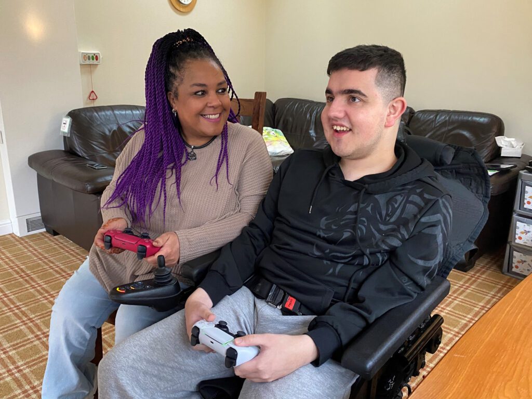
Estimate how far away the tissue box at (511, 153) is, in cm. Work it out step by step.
Edges: (500, 152), (522, 152)
Physical size: about 15.0 cm
Size in pixels = 522 - 500 = 22 px
Focal length: about 440 px
Distance from the camera = focal length * physical size / size in pixels = 440 * 15.0 / 22 = 300.0 cm
